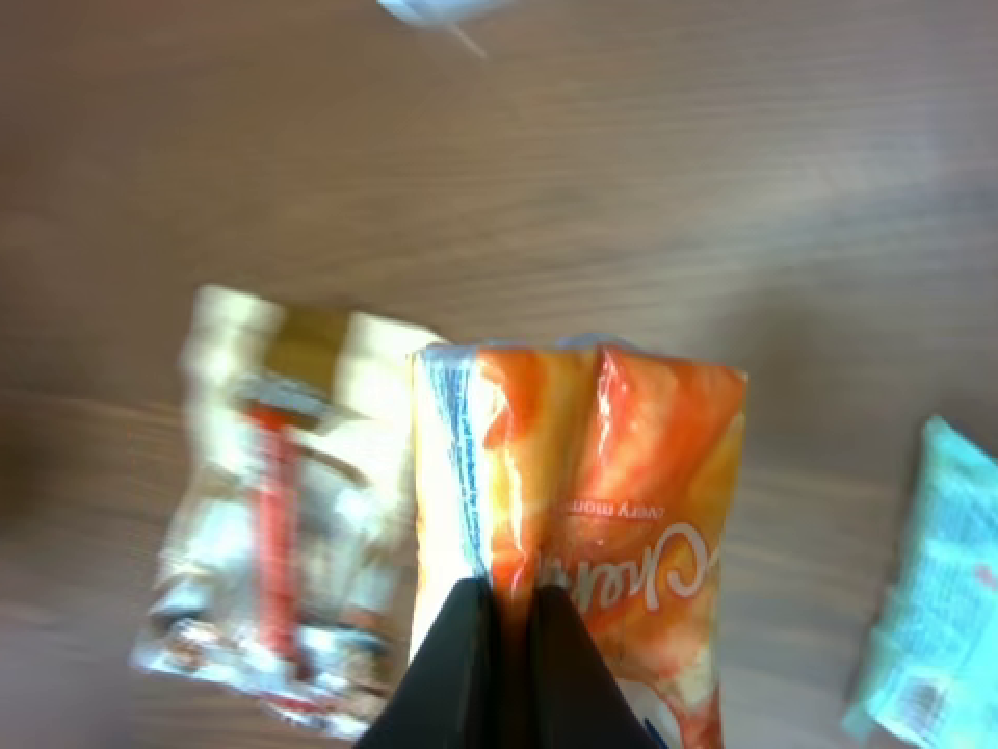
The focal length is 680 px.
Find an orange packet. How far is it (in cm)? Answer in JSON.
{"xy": [579, 440], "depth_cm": 10.0}
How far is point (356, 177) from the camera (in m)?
0.348
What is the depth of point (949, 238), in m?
0.248
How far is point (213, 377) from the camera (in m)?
0.379
